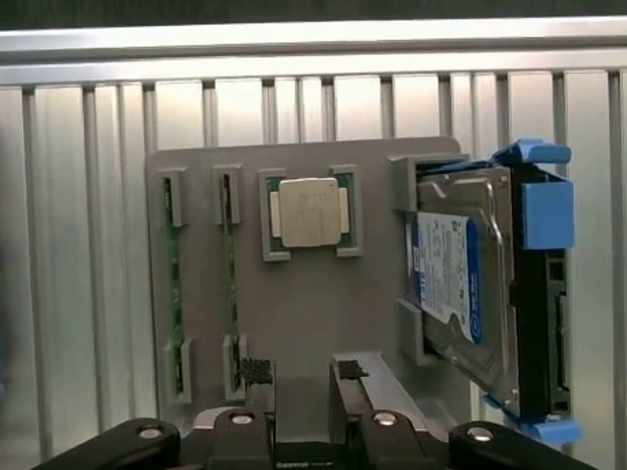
**Question:** Estimate how far from the lens the processor chip at (x=306, y=211) is.
**Answer:** 34.3 cm.

**Question:** What's the depth to the inner ram stick at (x=229, y=282)?
**Answer:** 35.1 cm.

**Question:** Need the closer of the grey holder at (x=295, y=325) and the point at (x=450, y=270) to the camera.
**Answer:** The point at (x=450, y=270).

**Question:** Could you estimate how far the point at (x=218, y=159) is from the camera?
**Answer:** 35.0 cm.

**Question:** Range to the outer ram stick at (x=176, y=298)?
**Answer:** 34.3 cm.

